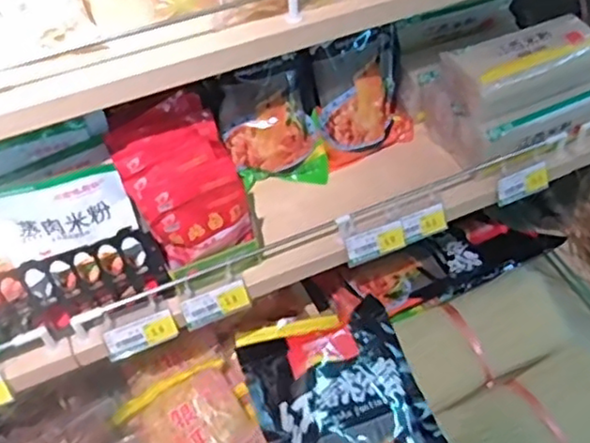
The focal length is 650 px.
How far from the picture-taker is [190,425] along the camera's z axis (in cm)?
83.8

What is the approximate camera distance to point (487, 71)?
80.6cm

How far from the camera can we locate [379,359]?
1.912ft

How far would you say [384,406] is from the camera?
546 millimetres

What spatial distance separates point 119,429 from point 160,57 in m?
0.497

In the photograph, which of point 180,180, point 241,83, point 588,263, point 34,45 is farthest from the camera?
point 588,263

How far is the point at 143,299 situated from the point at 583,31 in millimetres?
662

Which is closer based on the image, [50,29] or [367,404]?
[367,404]

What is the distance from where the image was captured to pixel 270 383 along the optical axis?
2.003ft

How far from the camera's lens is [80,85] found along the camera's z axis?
2.232ft

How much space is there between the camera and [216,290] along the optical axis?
776mm

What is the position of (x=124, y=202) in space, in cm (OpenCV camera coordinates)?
(-19.2, -2.2, 74.3)

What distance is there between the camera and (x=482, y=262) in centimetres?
96.5

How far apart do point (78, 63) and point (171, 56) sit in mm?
93

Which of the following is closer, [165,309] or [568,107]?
[165,309]

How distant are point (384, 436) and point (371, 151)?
0.478 metres

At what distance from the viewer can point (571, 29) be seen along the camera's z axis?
847 mm

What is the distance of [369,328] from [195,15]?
370mm

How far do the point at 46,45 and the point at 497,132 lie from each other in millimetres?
536

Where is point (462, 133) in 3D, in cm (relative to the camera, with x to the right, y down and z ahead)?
(22.1, -11.6, 85.0)

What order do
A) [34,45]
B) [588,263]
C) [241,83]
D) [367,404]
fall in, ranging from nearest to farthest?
1. [367,404]
2. [34,45]
3. [241,83]
4. [588,263]

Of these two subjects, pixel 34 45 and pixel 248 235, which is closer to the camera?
pixel 34 45

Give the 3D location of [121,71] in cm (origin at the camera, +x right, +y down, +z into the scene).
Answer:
(-18.1, -15.7, 68.9)
